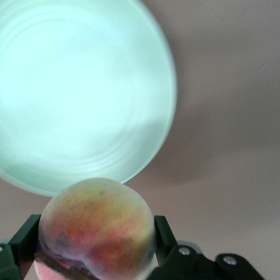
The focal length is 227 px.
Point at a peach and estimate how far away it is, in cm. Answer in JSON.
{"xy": [95, 231], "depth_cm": 11.5}
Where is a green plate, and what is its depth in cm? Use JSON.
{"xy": [60, 88], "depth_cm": 24.2}
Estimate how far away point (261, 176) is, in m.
0.28
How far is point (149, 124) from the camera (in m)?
0.24
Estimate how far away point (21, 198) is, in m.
0.31
